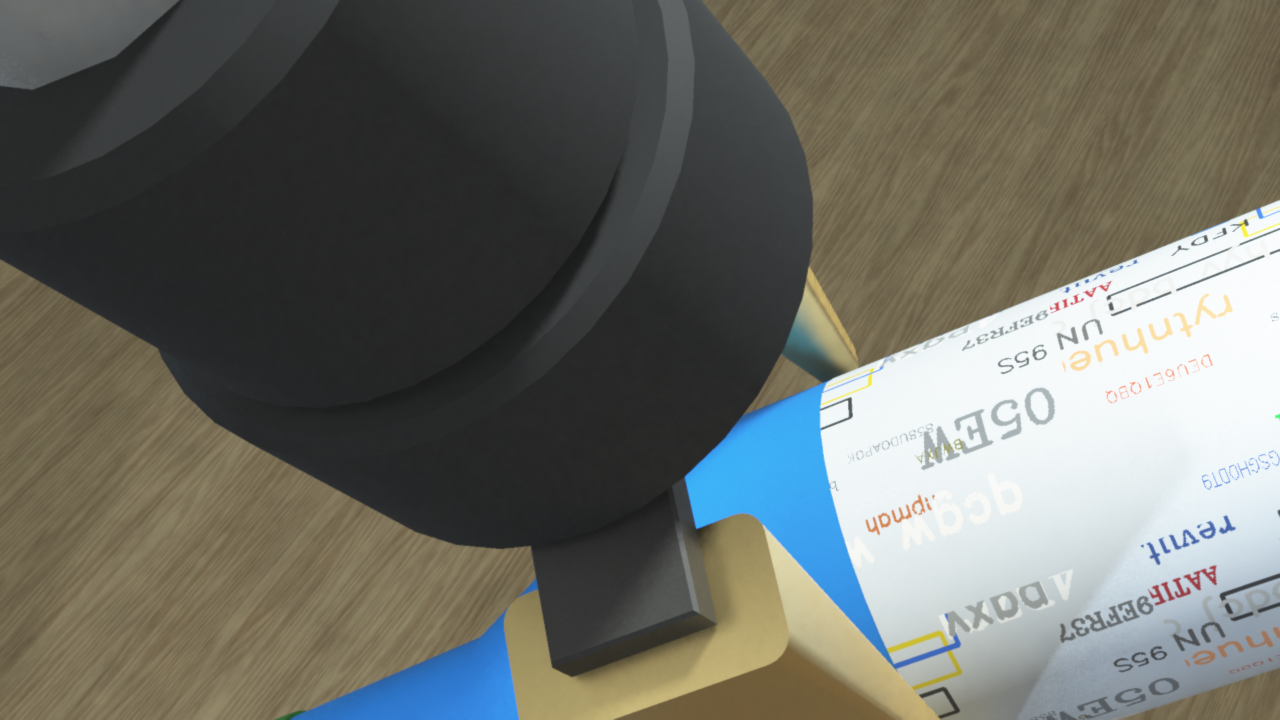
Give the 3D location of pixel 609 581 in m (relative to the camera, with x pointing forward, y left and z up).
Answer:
(0.230, 0.004, -0.026)

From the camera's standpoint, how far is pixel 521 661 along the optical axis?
9.40 inches

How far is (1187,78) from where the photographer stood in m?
2.264

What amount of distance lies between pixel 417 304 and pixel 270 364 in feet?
0.056

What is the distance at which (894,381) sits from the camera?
34.4 cm

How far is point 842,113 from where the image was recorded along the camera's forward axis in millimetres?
2245

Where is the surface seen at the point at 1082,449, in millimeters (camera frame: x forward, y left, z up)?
(317, -72, -15)

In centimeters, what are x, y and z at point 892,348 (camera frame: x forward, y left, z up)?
(198.3, -25.8, 1.2)

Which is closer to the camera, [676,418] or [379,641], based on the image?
[676,418]

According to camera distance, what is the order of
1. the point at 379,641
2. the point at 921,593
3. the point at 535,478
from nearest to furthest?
the point at 535,478 < the point at 921,593 < the point at 379,641

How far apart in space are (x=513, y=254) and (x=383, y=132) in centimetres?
2.5

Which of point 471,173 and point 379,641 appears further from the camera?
point 379,641

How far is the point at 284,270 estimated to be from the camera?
0.586ft

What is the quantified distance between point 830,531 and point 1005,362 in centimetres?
4.2

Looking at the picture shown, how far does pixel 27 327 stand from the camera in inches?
80.88

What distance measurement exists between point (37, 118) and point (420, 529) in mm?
84

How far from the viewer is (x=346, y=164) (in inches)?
6.76

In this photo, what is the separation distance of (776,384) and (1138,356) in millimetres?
1638

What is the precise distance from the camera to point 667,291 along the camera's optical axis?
20.6 cm

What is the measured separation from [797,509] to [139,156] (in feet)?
0.628

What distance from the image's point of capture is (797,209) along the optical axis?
0.752 ft

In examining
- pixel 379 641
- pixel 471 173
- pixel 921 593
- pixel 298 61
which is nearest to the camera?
pixel 298 61

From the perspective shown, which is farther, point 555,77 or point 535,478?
point 535,478
